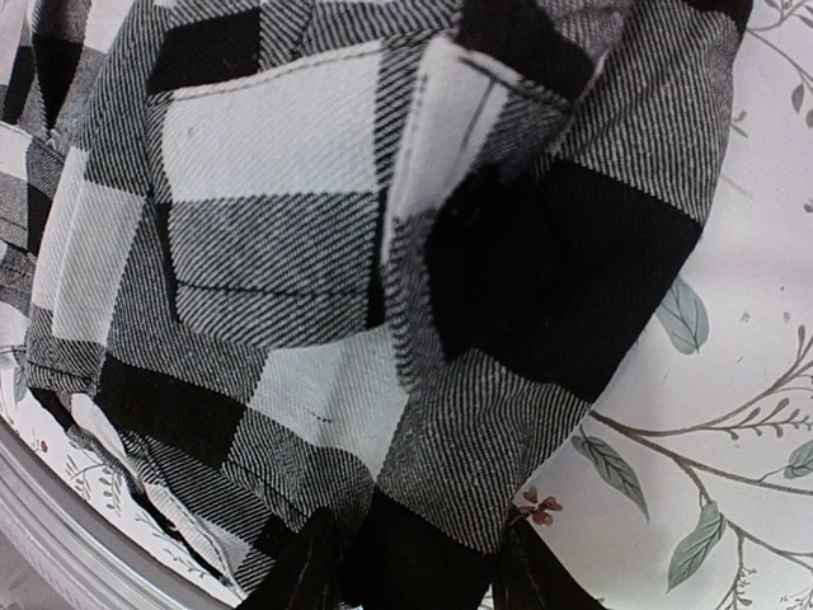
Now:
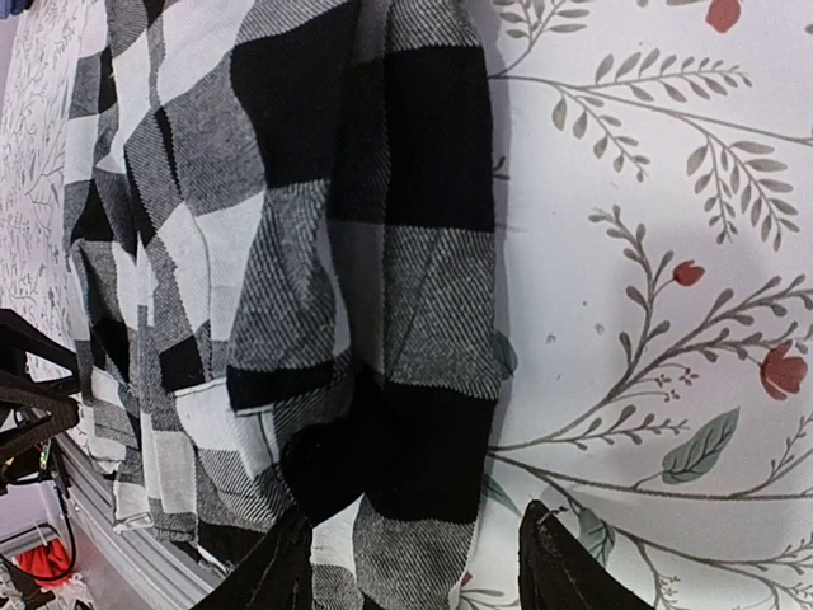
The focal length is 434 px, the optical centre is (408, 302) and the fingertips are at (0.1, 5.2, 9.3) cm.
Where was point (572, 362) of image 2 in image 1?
[755, 347]
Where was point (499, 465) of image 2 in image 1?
[646, 452]
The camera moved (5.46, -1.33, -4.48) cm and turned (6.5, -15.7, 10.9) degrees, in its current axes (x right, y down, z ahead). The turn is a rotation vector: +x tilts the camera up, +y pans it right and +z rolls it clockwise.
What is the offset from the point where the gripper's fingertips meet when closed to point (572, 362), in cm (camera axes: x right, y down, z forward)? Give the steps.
In image 1: (755, 347)
Lens distortion: too large to triangulate
Depth by eye ~ 9.3 cm
Right of the camera ~ 3.7 cm
Down from the camera ~ 1.4 cm
From the fingertips = (right, down, depth) - fingertips = (3.7, 1.4, 9.3) - (0.1, 5.2, 9.3) = (3.6, -3.8, 0.0) cm
Between the fingers? no
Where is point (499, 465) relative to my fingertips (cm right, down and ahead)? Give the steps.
In image 1: (646, 452)
Lens distortion: too large to triangulate
Depth by eye ~ 10.5 cm
Right of the camera ~ 2.3 cm
Down from the camera ~ 4.2 cm
From the fingertips = (right, down, depth) - fingertips = (2.3, 4.2, 10.5) - (0.1, 5.2, 9.3) = (2.2, -1.0, 1.2) cm
Between the fingers? maybe
